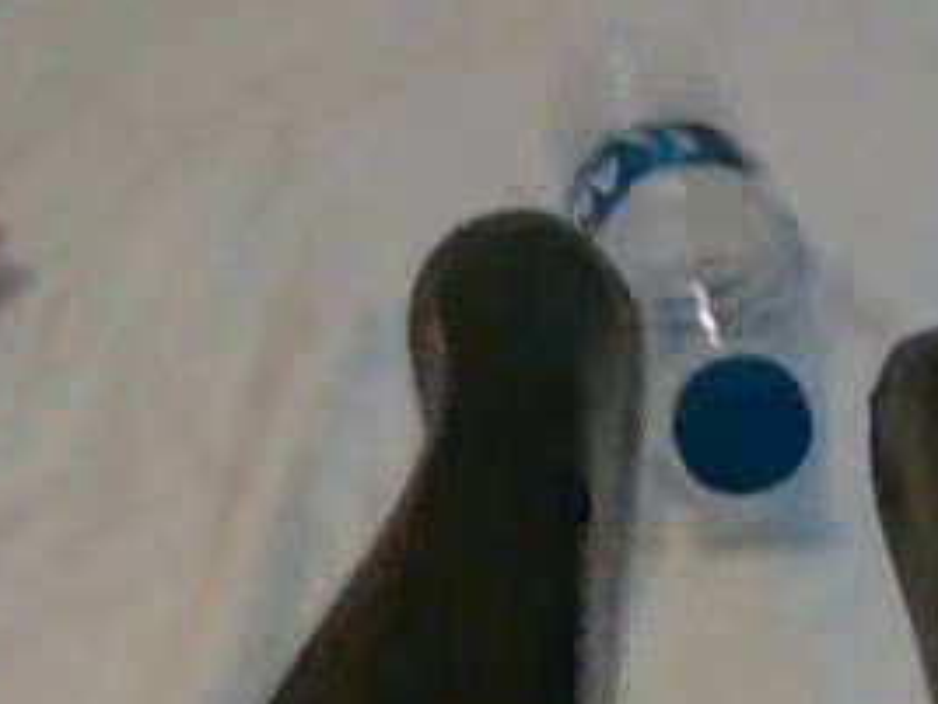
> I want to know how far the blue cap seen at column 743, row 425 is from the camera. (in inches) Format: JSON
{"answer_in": 12.3}
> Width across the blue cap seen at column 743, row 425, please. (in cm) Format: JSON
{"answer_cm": 3.0}
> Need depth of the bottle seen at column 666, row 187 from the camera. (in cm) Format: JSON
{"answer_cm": 36.6}
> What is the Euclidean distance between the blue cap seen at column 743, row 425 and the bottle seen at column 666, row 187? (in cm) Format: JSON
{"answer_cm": 7.8}
